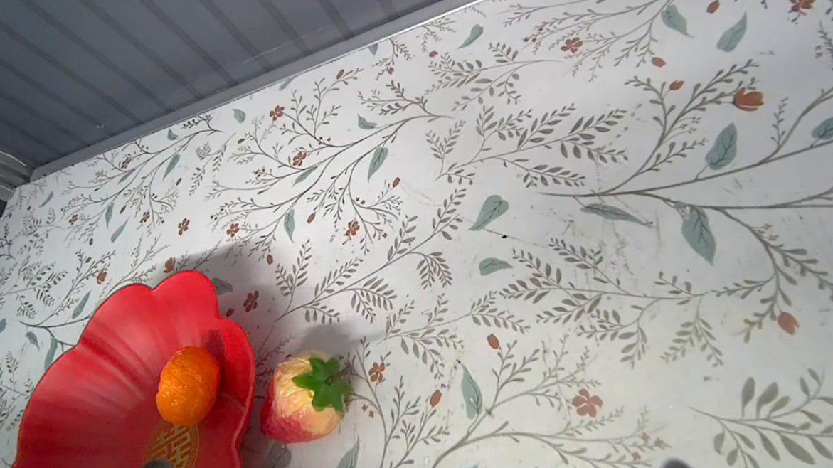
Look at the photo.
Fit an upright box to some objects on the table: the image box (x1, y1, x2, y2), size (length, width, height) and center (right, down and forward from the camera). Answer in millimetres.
toy strawberry: [262, 352, 351, 444], [54, 42, 53], [-65, 103, 317] mm

